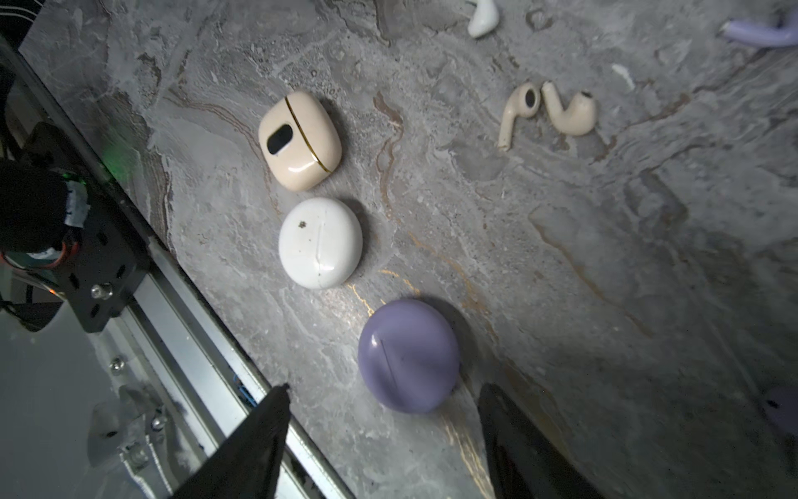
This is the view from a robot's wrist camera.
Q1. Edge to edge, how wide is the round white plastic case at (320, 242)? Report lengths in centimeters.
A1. 4.7cm.

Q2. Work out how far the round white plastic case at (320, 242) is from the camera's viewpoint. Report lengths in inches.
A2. 5.8in.

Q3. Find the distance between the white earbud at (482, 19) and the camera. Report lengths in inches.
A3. 5.8in.

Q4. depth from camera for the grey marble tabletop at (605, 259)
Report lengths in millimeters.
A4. 128mm.

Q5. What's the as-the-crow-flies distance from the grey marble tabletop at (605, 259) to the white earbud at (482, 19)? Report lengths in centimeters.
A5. 13.0cm.

